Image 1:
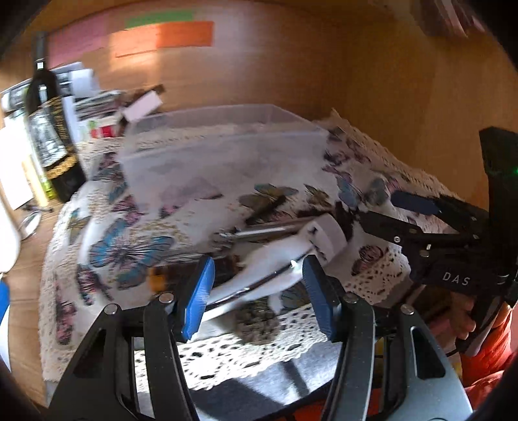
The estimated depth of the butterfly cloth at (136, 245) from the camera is 167 mm.
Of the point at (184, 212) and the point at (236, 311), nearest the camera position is the point at (236, 311).
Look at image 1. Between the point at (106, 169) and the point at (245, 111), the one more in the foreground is the point at (106, 169).
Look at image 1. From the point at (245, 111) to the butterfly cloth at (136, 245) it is 294 mm.
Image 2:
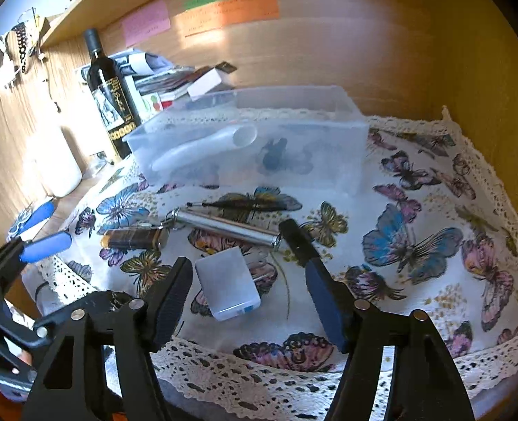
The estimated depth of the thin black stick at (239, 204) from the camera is 202 mm.
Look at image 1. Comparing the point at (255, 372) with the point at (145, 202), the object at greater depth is the point at (145, 202).
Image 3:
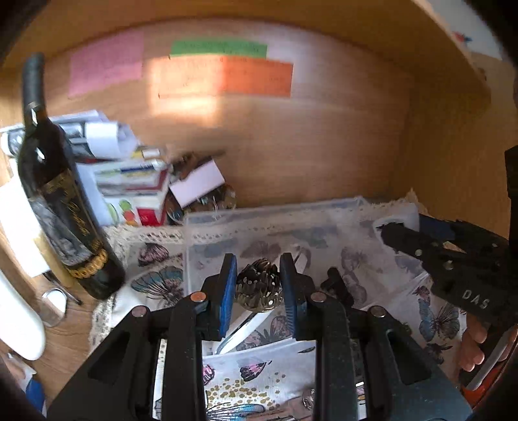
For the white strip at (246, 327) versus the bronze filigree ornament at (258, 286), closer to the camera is the bronze filigree ornament.
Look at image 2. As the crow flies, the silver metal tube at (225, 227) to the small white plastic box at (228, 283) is 65 mm.
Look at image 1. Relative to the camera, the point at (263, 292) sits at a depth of 132 mm.
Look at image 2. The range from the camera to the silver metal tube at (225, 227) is 172 mm.
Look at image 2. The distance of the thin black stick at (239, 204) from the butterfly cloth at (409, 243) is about 158 mm.
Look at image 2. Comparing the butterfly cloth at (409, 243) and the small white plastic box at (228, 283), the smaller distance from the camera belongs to the small white plastic box.
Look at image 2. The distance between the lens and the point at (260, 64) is 355 mm.
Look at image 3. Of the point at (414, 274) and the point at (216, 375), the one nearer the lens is the point at (216, 375).
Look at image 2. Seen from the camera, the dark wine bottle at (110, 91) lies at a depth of 264 mm.
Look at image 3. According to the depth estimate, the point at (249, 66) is 244 mm from the camera.
